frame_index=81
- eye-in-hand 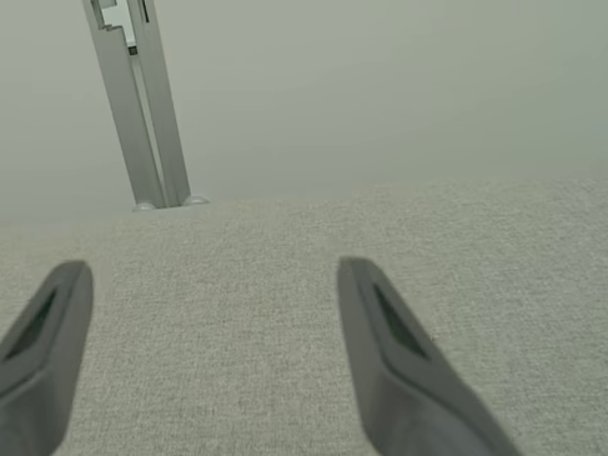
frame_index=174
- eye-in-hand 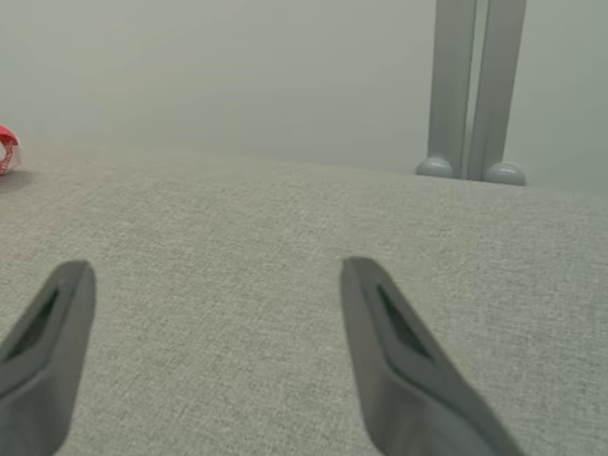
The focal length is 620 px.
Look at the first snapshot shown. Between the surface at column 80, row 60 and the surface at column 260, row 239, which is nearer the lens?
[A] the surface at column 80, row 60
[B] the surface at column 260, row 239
[B]

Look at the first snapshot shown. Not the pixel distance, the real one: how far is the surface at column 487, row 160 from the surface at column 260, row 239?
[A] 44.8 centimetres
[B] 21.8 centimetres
[A]

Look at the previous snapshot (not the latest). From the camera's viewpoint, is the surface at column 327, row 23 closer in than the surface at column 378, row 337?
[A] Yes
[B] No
[B]

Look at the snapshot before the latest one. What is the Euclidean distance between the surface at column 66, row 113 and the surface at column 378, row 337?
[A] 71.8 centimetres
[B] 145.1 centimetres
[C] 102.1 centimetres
[A]

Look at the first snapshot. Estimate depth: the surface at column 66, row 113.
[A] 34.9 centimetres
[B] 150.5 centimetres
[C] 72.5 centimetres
[C]

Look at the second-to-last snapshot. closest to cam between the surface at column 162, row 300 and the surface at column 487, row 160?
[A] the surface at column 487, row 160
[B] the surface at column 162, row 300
[B]

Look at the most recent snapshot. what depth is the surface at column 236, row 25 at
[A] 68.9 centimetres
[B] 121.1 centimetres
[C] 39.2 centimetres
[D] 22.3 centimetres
[A]

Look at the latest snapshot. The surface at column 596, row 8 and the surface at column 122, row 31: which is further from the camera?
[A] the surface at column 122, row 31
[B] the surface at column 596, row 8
[A]

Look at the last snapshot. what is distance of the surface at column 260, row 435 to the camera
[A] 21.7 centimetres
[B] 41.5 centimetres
[A]

